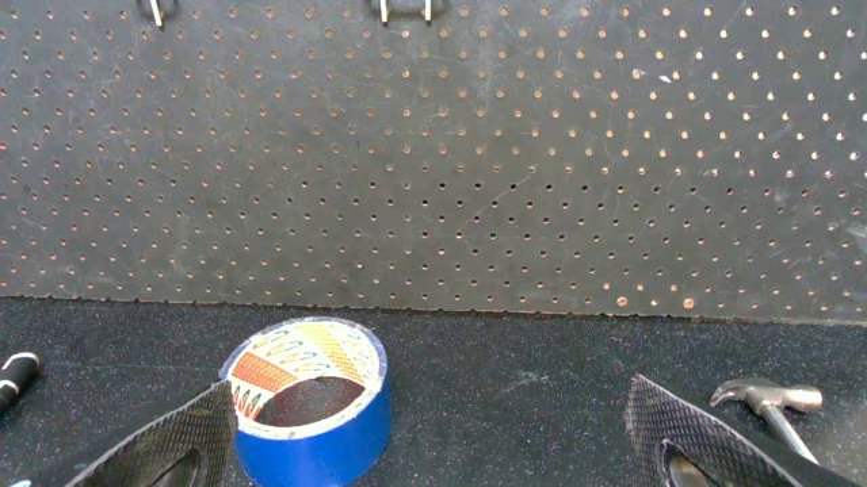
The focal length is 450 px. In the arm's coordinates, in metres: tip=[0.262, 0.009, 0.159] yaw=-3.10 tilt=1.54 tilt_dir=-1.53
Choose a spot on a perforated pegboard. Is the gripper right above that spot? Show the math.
Perforated pegboard: at (561, 156)
Where the gripper would land: below the picture
Offset right in the picture ≈ 0.084 m
Offset up in the picture ≈ 0.225 m
Picture right, in the arm's axes = (cos(yaw), sin(yaw)) = (cos(-3.10), sin(-3.10)) = (-0.999, -0.042)
Picture up, in the arm's axes = (-sin(yaw), cos(yaw)) = (0.042, -0.999)
Move = offset right × picture right + offset up × picture up = 0.084 × (-0.999, -0.042) + 0.225 × (0.042, -0.999) = (-0.074, -0.228) m
Goal = tip + move = (0.262, 0.009) + (-0.074, -0.228) = (0.188, -0.219) m
Length of the move = √((-0.074)² + (-0.228)²) = 0.240 m
Lined up (within 0.02 m)? 0.240 ≥ 0.02, so no
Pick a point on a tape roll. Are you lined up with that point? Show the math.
Tape roll: at (317, 452)
Where the gripper would land: below the picture
Offset right in the picture ≈ -0.056 m
Offset up in the picture ≈ 0.062 m
Picture right, in the arm's axes = (cos(yaw), sin(yaw)) = (cos(-3.10), sin(-3.10)) = (-0.999, -0.042)
Picture up, in the arm's axes = (-sin(yaw), cos(yaw)) = (0.042, -0.999)
Move = offset right × picture right + offset up × picture up = -0.056 × (-0.999, -0.042) + 0.062 × (0.042, -0.999) = (0.059, -0.060) m
Goal = tip + move = (0.262, 0.009) + (0.059, -0.060) = (0.321, -0.051) m
Length of the move = √(0.059² + (-0.060)²) = 0.084 m
Lined up (within 0.02 m)? 0.084 ≥ 0.02, so no
